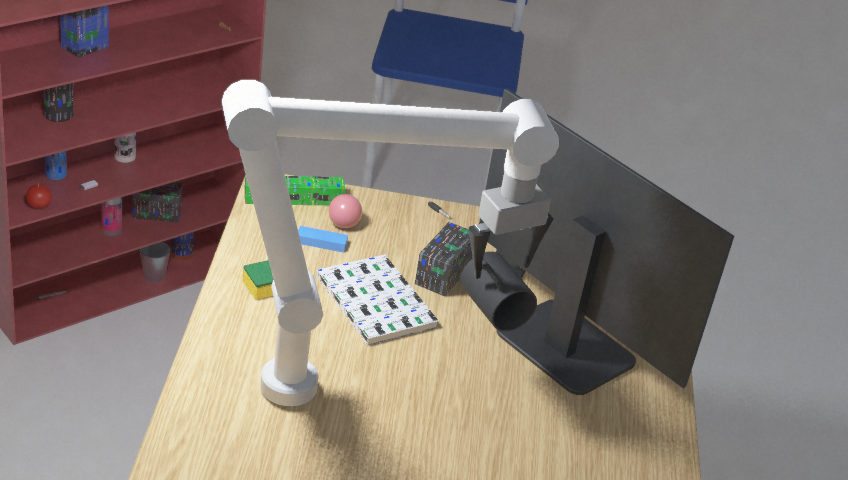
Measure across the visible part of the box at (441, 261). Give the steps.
Actual span: about 14.0 cm
Edge pixels: (425, 288), (463, 228)
Span in pixels = sqrt((463 - 425)^2 + (288 - 228)^2) = 71 px
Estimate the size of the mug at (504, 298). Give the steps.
Actual span: about 11.6 cm
Edge pixels: (482, 270), (524, 323)
Span in pixels = sqrt((524 - 482)^2 + (323 - 270)^2) = 68 px
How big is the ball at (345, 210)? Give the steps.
Actual span: about 6.4 cm
Edge pixels: (345, 194), (345, 227)
Span in pixels = 227 - 194 = 33 px
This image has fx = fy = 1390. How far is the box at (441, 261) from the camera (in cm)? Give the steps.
Depth = focal length * actual span / span in pixels = 1390 * 14.0 / 71 = 274.1 cm
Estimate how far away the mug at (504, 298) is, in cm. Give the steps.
Depth = focal length * actual span / span in pixels = 1390 * 11.6 / 68 = 237.1 cm
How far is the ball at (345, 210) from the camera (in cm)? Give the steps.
Depth = focal length * actual span / span in pixels = 1390 * 6.4 / 33 = 269.6 cm
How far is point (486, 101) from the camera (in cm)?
495.7
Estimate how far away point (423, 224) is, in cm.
277.5
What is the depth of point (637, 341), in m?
2.365
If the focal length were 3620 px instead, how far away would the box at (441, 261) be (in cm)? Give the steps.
Depth = focal length * actual span / span in pixels = 3620 * 14.0 / 71 = 713.8 cm
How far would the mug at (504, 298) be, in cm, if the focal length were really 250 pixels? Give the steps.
Depth = focal length * actual span / span in pixels = 250 * 11.6 / 68 = 42.6 cm
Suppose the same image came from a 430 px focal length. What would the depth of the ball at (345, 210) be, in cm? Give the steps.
Depth = focal length * actual span / span in pixels = 430 * 6.4 / 33 = 83.4 cm
